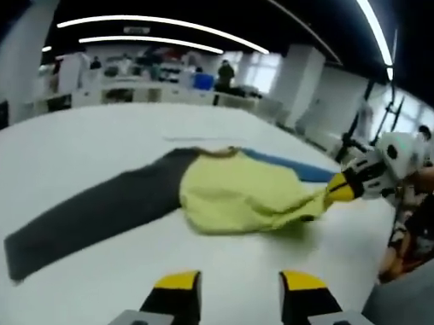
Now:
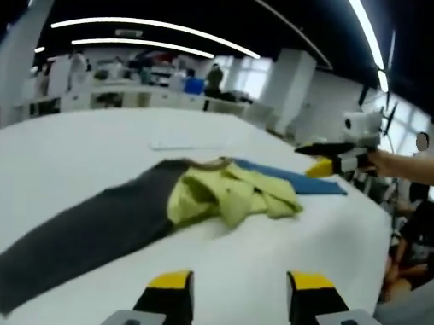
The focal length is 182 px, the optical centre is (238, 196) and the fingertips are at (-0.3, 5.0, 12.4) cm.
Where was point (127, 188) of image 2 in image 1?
[143, 172]
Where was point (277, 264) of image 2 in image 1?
[281, 255]
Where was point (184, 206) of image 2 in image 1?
[194, 190]
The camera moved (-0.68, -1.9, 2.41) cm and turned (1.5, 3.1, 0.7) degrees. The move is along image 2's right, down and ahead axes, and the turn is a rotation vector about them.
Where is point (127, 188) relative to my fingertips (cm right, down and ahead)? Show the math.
Same point in image 1: (143, 172)
Lens distortion: too large to triangulate
Depth ~ 26.5 cm
Right of the camera ~ -18.7 cm
Down from the camera ~ -1.3 cm
From the fingertips = (right, down, depth) - fingertips = (-18.7, -1.3, 26.5) - (-0.3, 5.0, 12.4) = (-18.4, -6.3, 14.1) cm
Is that point where the fingertips would close? no
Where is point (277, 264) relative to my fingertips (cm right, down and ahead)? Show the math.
Same point in image 1: (281, 255)
Lens distortion: too large to triangulate
Depth ~ 23.8 cm
Right of the camera ~ 5.4 cm
Down from the camera ~ 9.4 cm
From the fingertips = (right, down, depth) - fingertips = (5.4, 9.4, 23.8) - (-0.3, 5.0, 12.4) = (5.7, 4.4, 11.4) cm
Is that point where the fingertips would close? no
